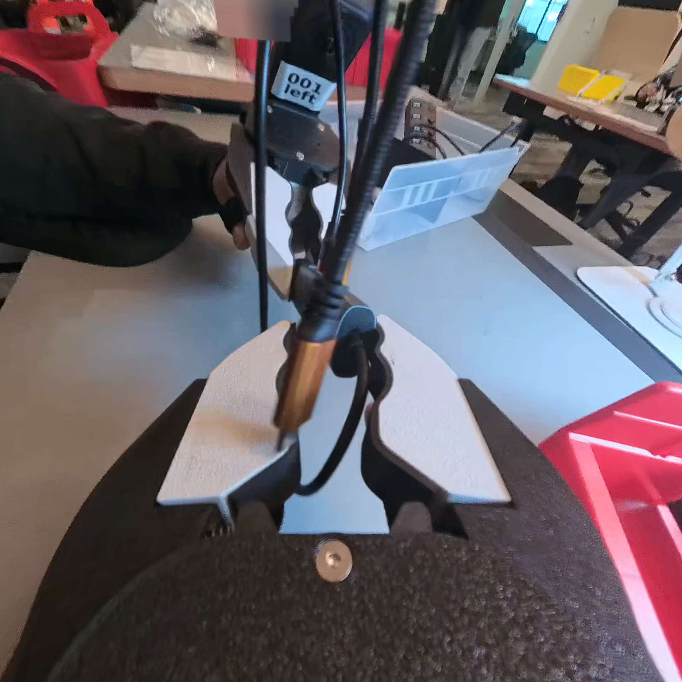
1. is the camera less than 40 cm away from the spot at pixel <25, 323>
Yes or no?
Yes
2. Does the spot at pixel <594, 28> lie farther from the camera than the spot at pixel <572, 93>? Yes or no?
Yes
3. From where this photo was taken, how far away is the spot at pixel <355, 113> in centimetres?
About 46.6 cm
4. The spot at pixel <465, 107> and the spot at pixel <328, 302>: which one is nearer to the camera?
The spot at pixel <328, 302>
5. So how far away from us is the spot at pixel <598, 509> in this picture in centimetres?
About 16.0 cm
